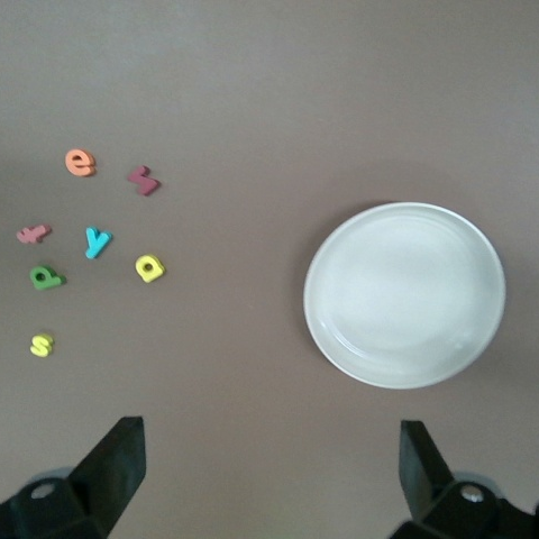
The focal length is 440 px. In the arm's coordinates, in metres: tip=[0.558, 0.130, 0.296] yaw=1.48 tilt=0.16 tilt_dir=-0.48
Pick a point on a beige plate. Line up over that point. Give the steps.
Beige plate: at (404, 294)
Going straight down, the gripper lands at: (309, 253)
Offset right in the picture ~ 0.099 m
Offset up in the picture ~ -0.043 m
Picture right, in the arm's axes = (cos(yaw), sin(yaw)) = (cos(1.48), sin(1.48)) = (0.091, 0.996)
Picture up, in the arm's axes = (-sin(yaw), cos(yaw)) = (-0.996, 0.091)
Move = offset right * picture right + offset up * picture up = 0.099 * (0.091, 0.996) + (-0.043) * (-0.996, 0.091) = (0.052, 0.095) m
Target = tip + move = (0.558, 0.130) + (0.052, 0.095) = (0.610, 0.225) m
Distance to move = sqrt(0.052**2 + 0.095**2) = 0.108 m
Lined up to begin with (within 0.02 m)? 0.108 >= 0.02, so no
